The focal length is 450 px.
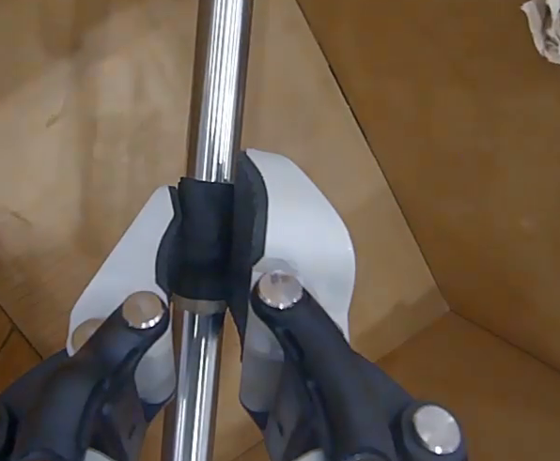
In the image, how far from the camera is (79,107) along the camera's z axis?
8.67 inches

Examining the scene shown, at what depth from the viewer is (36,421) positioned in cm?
6.8

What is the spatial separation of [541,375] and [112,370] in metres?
0.235

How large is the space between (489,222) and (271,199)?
0.492 feet

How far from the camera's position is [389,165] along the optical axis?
0.888 ft

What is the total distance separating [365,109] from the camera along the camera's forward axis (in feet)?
0.823

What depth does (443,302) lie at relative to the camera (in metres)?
0.318

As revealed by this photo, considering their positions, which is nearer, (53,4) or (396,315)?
(53,4)

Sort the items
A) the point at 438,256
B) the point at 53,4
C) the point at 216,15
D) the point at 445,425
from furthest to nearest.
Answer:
the point at 438,256, the point at 53,4, the point at 216,15, the point at 445,425

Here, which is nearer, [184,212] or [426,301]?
[184,212]

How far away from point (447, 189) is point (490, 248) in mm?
34

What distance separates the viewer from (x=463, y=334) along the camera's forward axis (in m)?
0.294

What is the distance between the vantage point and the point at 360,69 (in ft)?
0.749

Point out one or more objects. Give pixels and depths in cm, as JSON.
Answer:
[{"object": "metal rod", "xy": [225, 1], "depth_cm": 11.0}]

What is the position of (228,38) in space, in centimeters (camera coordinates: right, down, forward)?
(-1.3, -4.9, 11.2)

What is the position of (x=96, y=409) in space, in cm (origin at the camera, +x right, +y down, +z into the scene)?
(-2.9, 2.8, 7.2)

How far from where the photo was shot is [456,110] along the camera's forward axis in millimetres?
187

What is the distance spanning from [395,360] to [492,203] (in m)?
0.134
